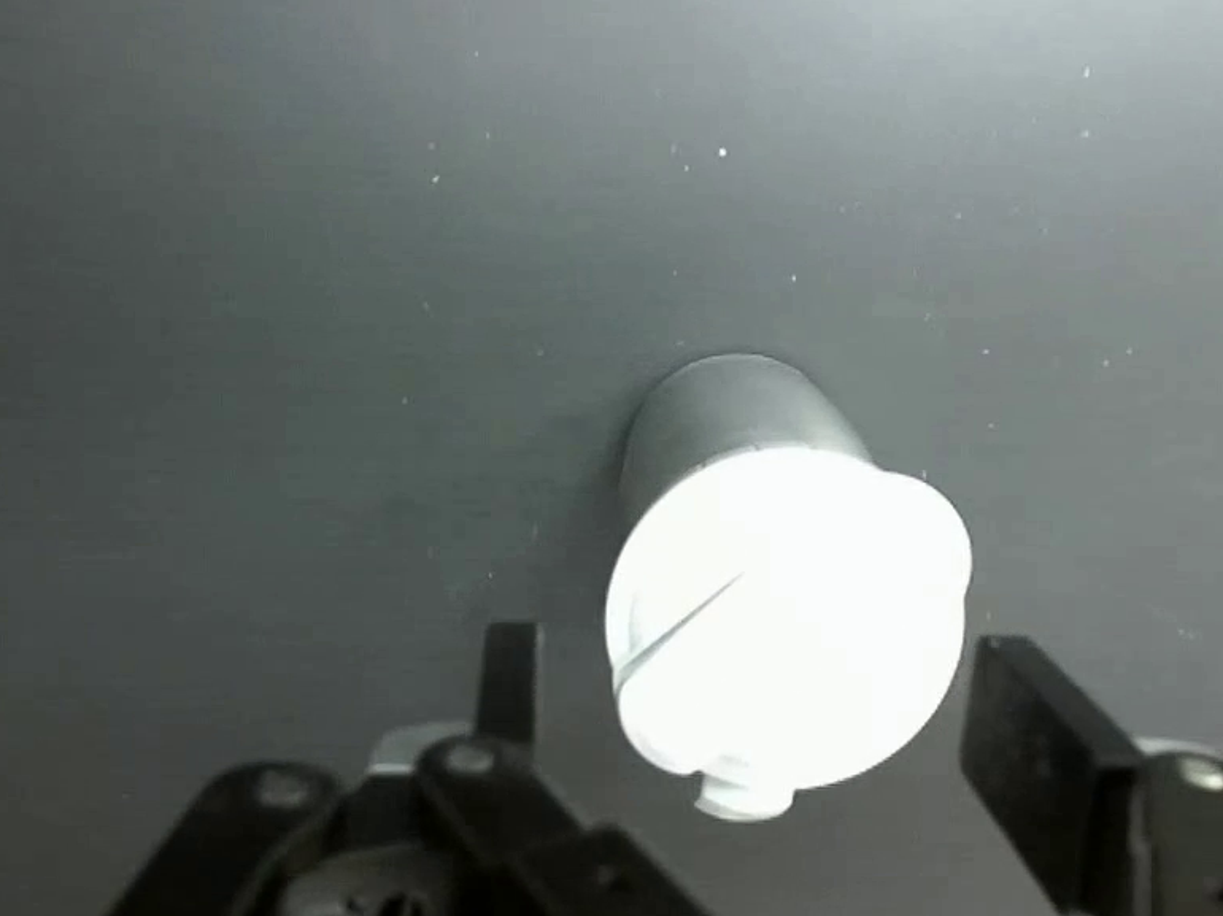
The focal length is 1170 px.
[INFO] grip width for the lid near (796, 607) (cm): 9
